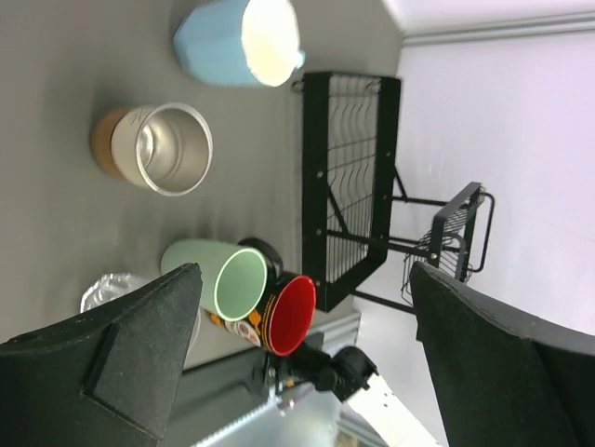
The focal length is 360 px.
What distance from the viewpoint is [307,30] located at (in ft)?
1.844

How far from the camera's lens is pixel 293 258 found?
646mm

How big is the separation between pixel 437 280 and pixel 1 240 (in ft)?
1.083

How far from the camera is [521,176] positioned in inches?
31.53

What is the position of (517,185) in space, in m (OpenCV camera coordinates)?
(0.480, -0.086, 0.804)

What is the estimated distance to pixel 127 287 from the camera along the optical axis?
0.385 m

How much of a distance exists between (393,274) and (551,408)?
897 millimetres

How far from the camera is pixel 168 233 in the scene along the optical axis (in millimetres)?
418

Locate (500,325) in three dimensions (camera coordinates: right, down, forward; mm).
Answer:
(45, 23, 82)

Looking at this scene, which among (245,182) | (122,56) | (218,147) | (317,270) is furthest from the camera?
(317,270)

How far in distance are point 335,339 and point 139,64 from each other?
27.89 inches

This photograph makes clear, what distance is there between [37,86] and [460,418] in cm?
35.7

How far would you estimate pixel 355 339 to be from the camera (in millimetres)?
975

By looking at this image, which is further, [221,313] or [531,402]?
[221,313]

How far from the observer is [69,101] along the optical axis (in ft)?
1.012

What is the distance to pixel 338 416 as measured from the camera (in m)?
0.957

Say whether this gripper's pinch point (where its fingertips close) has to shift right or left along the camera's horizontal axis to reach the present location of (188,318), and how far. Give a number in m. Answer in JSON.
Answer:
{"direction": "left", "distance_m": 0.043}

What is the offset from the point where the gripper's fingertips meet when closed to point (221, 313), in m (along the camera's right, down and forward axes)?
(-0.085, 0.074, 0.229)

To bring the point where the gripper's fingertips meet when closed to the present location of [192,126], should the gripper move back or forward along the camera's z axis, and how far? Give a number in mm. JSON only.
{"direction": "forward", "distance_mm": 184}

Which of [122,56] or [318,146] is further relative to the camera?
[318,146]

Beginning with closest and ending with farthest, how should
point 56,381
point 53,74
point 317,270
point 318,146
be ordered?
point 56,381 → point 53,74 → point 318,146 → point 317,270

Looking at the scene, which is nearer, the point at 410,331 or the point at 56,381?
the point at 56,381

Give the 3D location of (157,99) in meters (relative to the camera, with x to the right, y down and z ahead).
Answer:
(-0.150, -0.130, 0.375)

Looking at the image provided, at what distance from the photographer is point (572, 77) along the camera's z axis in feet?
2.502

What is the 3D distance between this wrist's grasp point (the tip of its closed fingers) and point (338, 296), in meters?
0.581

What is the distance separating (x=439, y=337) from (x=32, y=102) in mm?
338

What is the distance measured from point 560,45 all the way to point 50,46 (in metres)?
0.936
